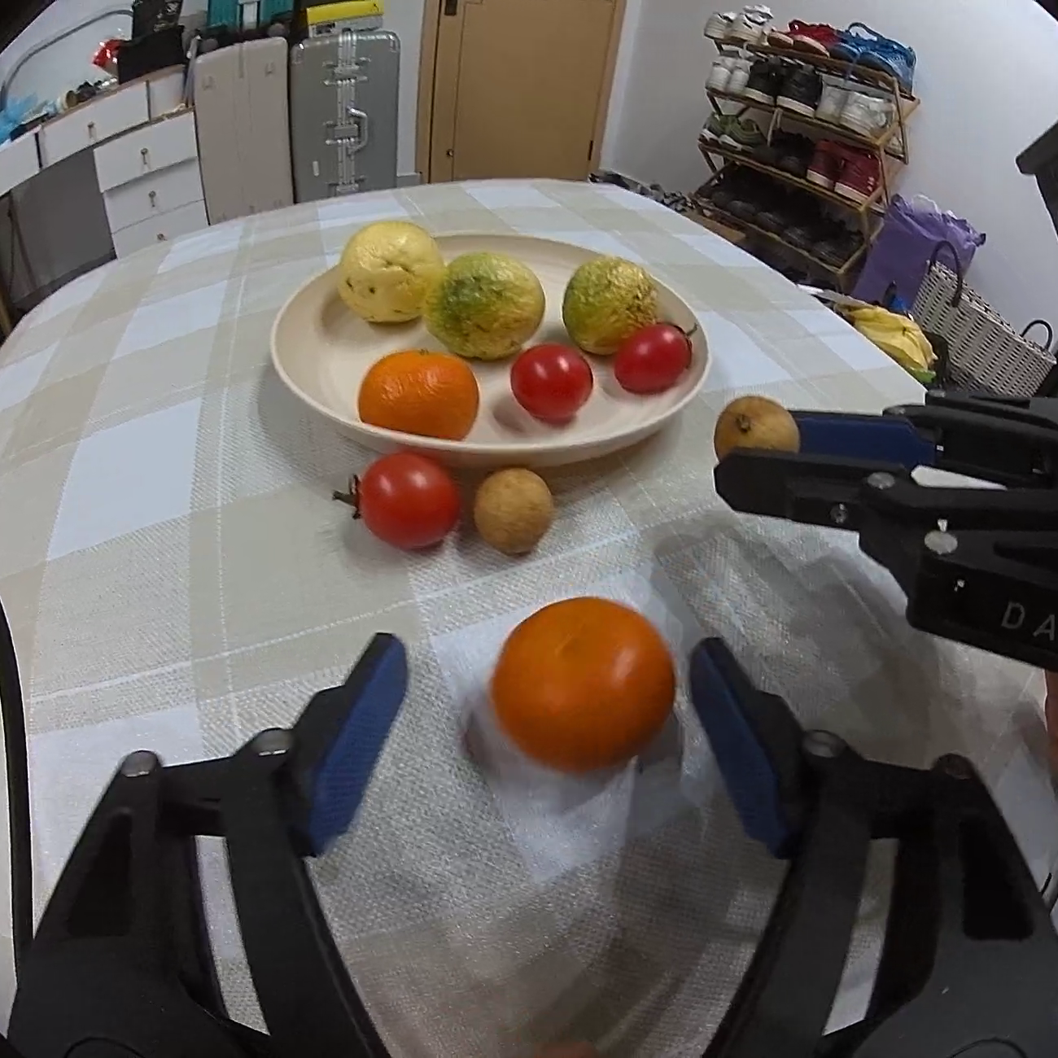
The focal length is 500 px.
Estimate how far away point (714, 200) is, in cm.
141.7
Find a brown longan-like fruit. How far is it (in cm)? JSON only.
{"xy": [756, 424], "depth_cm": 13.4}
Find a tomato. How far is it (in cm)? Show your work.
Location: (408, 500)
Edge pixels: (371, 464), (445, 538)
Span in pixels = sqrt((445 - 371)**2 + (538 - 464)**2) = 105 px
True span ~ 3.1 cm
Depth = focal length * true span / span in pixels = 500 * 3.1 / 105 = 14.8 cm
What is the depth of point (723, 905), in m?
0.093
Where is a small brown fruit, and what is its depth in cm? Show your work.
Location: (513, 509)
Edge pixels: (486, 544), (537, 474)
Span in pixels = sqrt((537 - 486)**2 + (544 - 474)**2) = 87 px
True span ~ 2.5 cm
Depth = focal length * true span / span in pixels = 500 * 2.5 / 87 = 14.4 cm
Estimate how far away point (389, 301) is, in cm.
20.6
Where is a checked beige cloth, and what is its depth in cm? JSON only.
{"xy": [154, 489], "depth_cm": 15.3}
